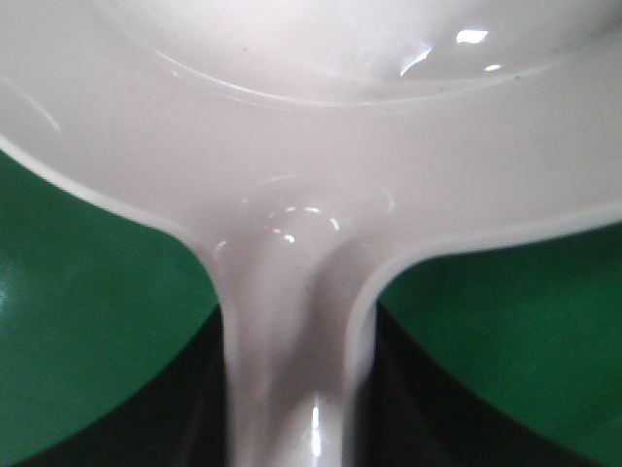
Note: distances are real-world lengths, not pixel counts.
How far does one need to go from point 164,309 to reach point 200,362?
117mm

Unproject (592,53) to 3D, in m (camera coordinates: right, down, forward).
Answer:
(0.066, -0.035, 0.107)

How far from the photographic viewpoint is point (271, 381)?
0.080 m

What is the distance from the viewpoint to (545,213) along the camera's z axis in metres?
0.122

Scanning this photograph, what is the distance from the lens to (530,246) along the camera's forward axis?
0.142 m

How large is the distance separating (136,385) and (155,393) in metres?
0.163

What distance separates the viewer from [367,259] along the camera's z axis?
0.109m

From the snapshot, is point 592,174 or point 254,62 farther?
point 254,62

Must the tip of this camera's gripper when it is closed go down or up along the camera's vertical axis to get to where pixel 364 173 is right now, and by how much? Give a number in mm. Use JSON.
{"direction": "up", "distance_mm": 39}

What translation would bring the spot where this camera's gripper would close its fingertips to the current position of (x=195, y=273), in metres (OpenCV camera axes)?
(-0.037, -0.008, 0.052)

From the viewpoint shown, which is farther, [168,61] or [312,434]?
[168,61]

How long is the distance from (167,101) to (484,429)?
0.394 feet

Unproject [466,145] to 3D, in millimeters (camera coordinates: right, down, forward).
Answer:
(40, -16, 113)

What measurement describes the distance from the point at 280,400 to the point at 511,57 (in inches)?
3.61

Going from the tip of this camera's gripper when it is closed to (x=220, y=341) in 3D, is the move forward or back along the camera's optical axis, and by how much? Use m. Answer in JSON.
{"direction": "back", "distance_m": 0.027}

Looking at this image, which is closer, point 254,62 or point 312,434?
point 312,434

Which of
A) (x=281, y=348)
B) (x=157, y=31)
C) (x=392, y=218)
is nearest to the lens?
(x=281, y=348)

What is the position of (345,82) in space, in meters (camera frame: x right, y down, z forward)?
(0.012, -0.033, 0.122)

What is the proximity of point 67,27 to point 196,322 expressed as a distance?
0.118 meters

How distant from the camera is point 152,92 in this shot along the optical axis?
14.5 centimetres

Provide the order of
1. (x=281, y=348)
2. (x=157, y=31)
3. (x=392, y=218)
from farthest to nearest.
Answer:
(x=157, y=31) > (x=392, y=218) > (x=281, y=348)

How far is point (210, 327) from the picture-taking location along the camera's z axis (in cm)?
9.9

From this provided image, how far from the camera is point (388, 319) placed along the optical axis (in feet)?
0.333

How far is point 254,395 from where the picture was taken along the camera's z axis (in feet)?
0.248

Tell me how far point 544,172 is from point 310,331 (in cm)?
6.3

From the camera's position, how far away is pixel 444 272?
0.156m

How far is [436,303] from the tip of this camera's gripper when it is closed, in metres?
0.062
